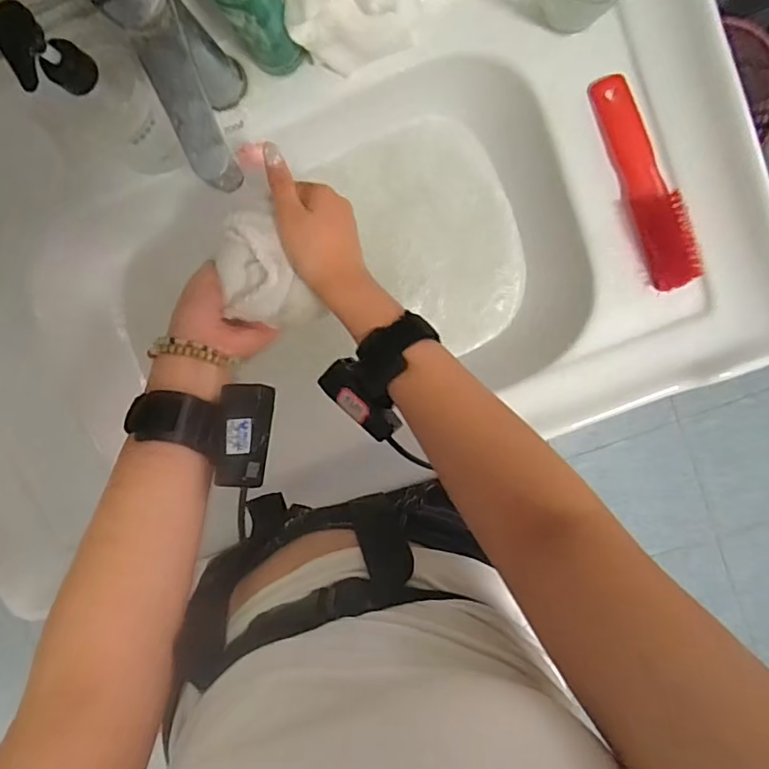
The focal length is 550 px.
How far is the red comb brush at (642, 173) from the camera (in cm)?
47.8
